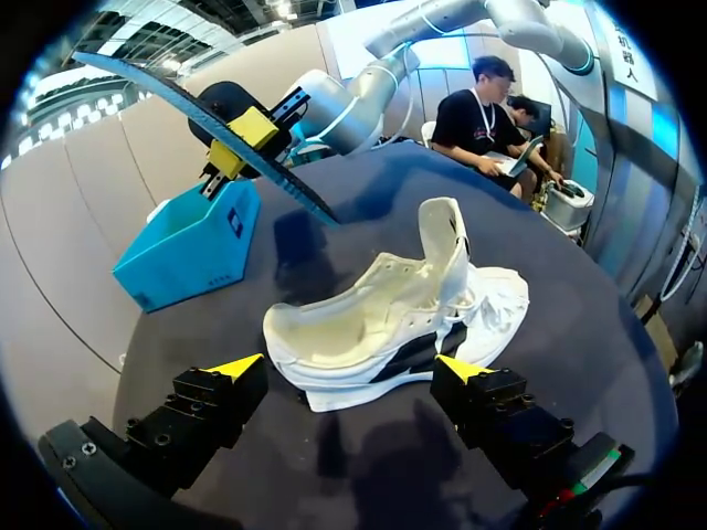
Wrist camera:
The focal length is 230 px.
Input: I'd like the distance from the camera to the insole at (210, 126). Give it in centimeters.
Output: I'd estimate 6.7 centimeters.
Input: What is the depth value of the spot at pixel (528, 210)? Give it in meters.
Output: Close to 0.402 meters.
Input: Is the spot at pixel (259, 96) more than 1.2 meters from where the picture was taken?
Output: yes
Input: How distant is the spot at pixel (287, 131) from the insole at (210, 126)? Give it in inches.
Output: 5.5 inches or so.
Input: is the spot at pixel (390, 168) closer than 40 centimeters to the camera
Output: no
